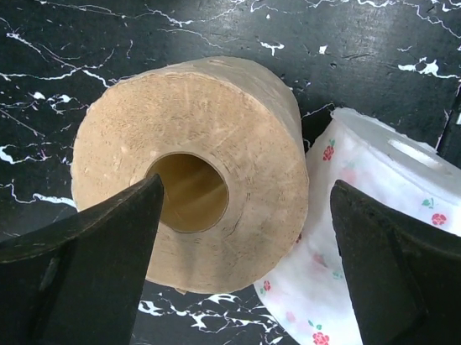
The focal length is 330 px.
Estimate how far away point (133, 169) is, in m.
0.146
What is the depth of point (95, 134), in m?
0.143
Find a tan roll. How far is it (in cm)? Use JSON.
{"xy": [212, 124], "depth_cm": 13.6}
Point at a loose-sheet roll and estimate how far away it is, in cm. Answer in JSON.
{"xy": [359, 151], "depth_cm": 14.9}
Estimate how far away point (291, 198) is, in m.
0.144
